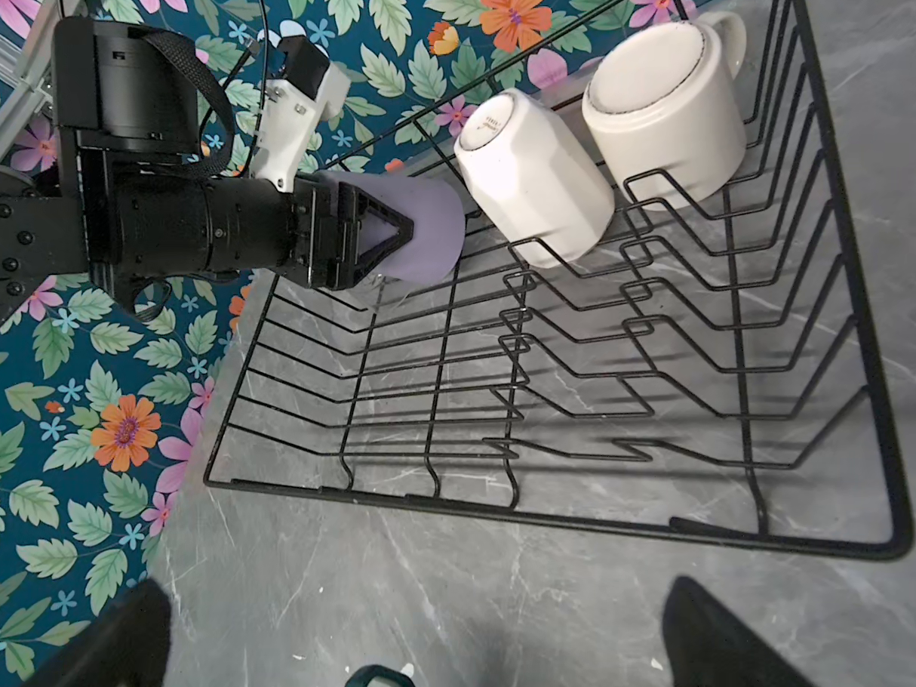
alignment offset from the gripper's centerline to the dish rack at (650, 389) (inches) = right: 6.4, down: 4.0
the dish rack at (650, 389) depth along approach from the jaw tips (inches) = 8.6
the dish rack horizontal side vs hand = right
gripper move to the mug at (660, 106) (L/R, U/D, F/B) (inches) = right: 5.8, up: 2.3, forward: 9.8
